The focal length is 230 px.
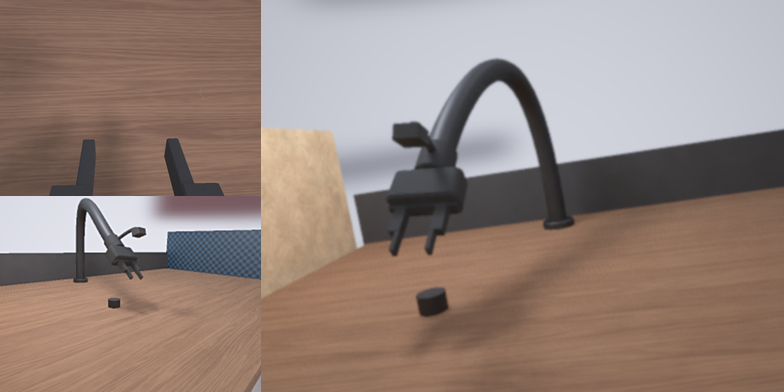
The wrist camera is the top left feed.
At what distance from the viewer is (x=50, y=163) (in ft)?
0.795

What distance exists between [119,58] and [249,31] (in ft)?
0.654

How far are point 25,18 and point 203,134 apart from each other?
0.273 m

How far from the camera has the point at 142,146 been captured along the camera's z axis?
263mm

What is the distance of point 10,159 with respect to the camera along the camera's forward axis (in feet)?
0.779

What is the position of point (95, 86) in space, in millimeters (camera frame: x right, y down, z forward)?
(-43, -14, 279)

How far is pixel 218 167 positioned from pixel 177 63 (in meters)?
0.138

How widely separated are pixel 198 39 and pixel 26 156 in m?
0.267

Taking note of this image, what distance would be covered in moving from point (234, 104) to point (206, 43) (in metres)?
0.092

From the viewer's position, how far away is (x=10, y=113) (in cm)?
25.2

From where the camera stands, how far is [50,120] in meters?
0.257

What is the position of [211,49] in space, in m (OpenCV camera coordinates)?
(0.113, -0.067, 0.322)

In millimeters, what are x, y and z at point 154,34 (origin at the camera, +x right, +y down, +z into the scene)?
(33, -89, 317)

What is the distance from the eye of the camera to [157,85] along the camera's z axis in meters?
0.292

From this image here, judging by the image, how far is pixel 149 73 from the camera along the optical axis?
296 mm

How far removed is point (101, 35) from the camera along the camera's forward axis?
30.4 centimetres

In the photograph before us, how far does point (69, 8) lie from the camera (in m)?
0.310
